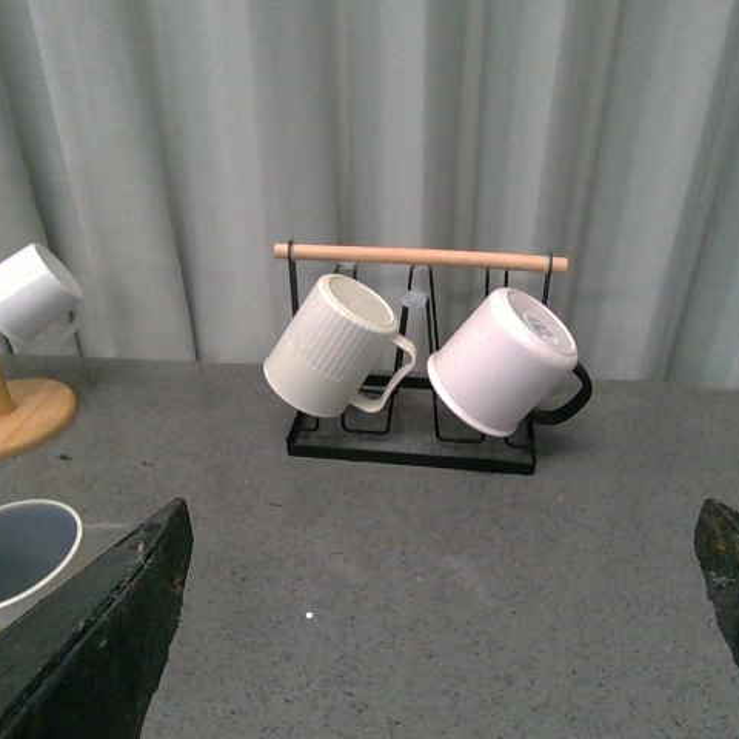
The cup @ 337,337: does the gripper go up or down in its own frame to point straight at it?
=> down
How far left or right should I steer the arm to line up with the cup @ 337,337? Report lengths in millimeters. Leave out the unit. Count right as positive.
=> -43
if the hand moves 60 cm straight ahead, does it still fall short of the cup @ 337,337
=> No.
